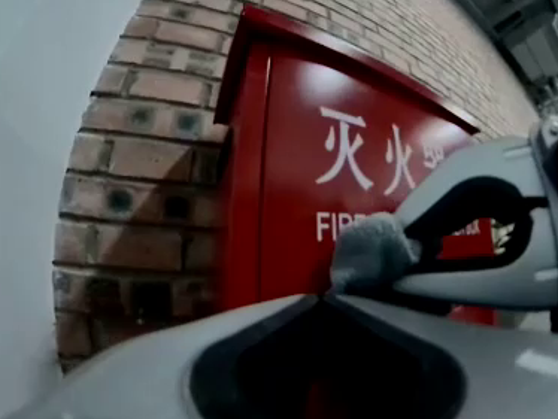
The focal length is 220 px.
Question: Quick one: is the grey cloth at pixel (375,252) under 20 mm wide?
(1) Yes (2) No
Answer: (2) No

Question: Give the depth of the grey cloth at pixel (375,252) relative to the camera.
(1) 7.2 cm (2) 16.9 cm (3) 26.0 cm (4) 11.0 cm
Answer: (4) 11.0 cm

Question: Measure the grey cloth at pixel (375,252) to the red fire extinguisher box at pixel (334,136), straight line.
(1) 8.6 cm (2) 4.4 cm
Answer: (1) 8.6 cm

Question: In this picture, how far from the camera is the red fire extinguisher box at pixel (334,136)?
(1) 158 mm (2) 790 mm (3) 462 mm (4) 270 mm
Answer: (1) 158 mm

